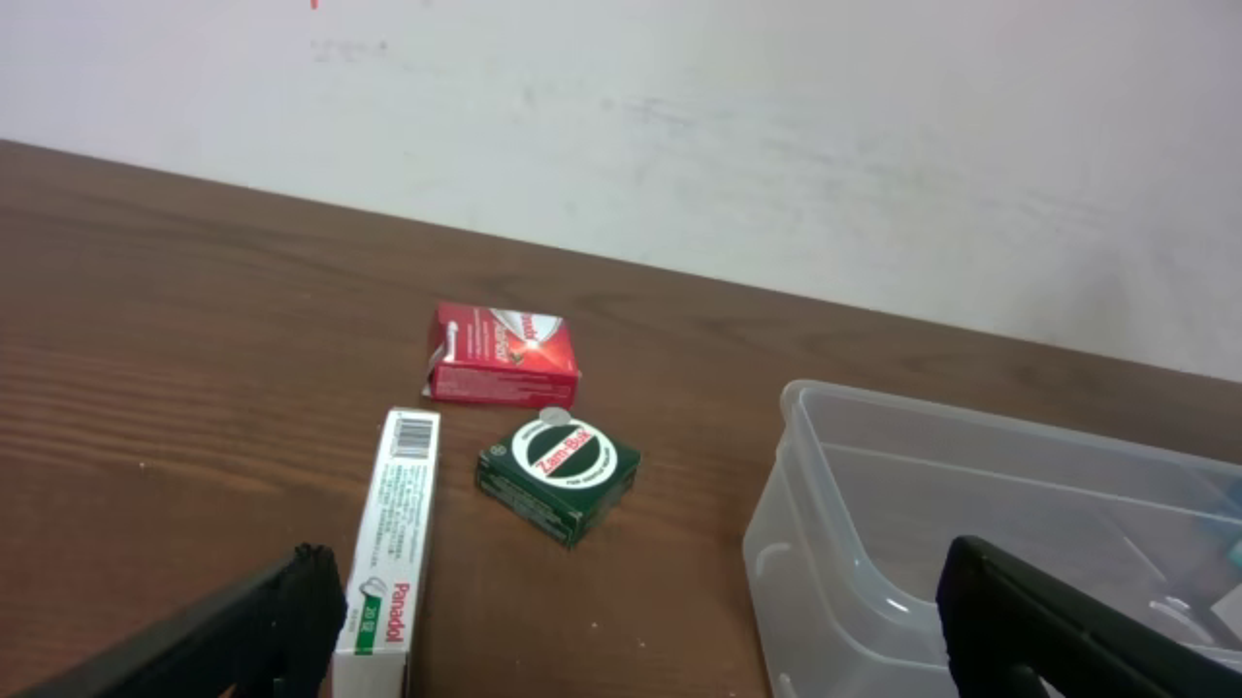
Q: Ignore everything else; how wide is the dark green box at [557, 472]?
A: 0.065 meters
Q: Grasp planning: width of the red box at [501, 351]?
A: 0.086 meters
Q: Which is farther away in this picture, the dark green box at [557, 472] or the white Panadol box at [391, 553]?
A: The dark green box
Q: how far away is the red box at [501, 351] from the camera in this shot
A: 0.385 meters
